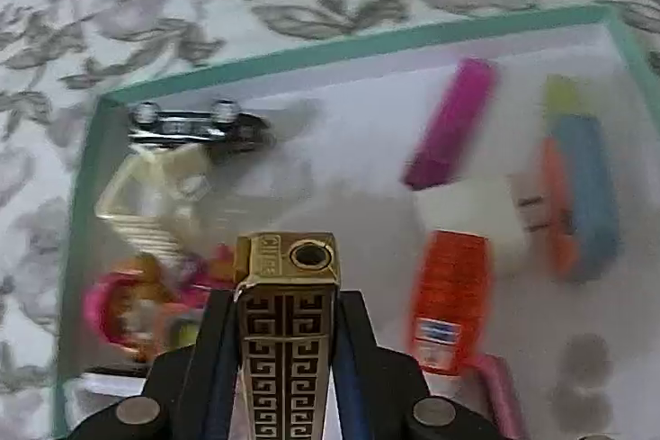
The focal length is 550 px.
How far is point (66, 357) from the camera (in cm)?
23.0
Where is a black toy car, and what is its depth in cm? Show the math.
Pixel: (225, 129)
Edges: (129, 128), (269, 128)
Size in pixels = 269 - 129 = 140 px
Physical size ~ 7.2 cm
Distance = focal length * physical size / size in pixels = 550 * 7.2 / 140 = 28.3 cm
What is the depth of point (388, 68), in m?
0.291
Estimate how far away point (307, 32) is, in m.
0.328
